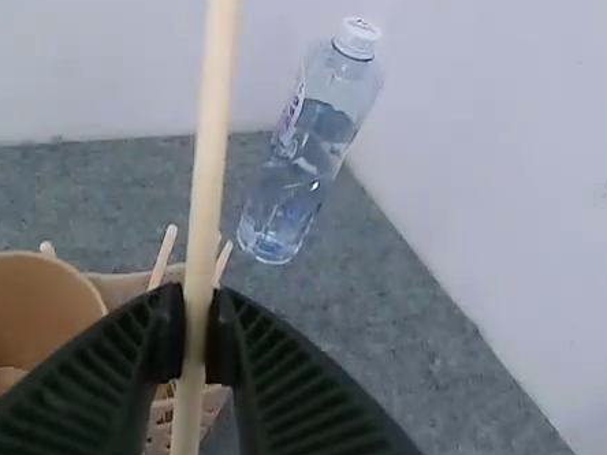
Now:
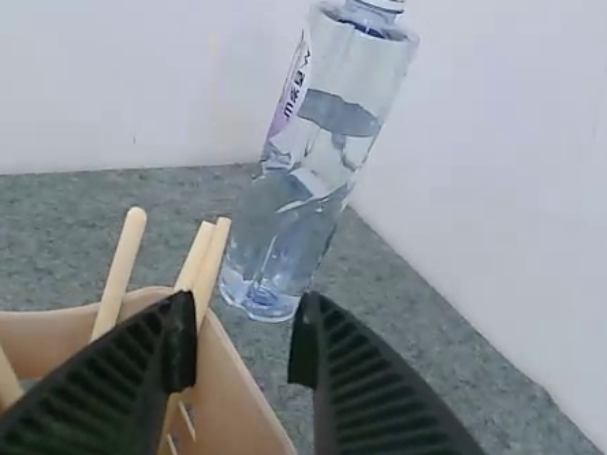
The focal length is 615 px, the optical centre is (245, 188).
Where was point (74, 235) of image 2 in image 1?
[131, 192]
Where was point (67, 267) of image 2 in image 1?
[127, 216]
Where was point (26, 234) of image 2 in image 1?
[97, 191]
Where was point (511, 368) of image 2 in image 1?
[452, 307]
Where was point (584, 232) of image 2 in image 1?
[515, 211]
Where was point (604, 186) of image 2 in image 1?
[531, 178]
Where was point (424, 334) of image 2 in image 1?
[388, 278]
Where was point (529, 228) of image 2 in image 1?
[478, 203]
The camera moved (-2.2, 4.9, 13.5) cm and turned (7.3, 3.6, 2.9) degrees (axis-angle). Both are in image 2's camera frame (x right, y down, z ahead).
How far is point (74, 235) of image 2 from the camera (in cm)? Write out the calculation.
Match in image 1: (131, 192)
Lens distortion: small
Without the rotation = (131, 192) rotated by (-7.3, -3.6, -2.9) degrees = (92, 278)
Disparity in y = 278 - 235 = 43 px
Pixels from centre = 278 - 188 = 90 px
Depth = (focal length × move down - pixels from centre × move ahead) / disparity = (615 × 4.9 - 90 × 13.5) / 43 = (3013.5 - 1215) / 43 = 1798.5 / 43 = 41.8 cm
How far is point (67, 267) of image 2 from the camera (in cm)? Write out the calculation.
Match in image 1: (127, 216)
Lens distortion: small
Without the rotation = (127, 216) rotated by (-7.3, -3.6, -2.9) degrees = (88, 304)
Disparity in y = 304 - 267 = 37 px
Pixels from centre = 304 - 188 = 116 px
Depth = (focal length × move down - pixels from centre × move ahead) / disparity = (615 × 4.9 - 116 × 13.5) / 37 = (3013.5 - 1566) / 37 = 1447.5 / 37 = 39.1 cm
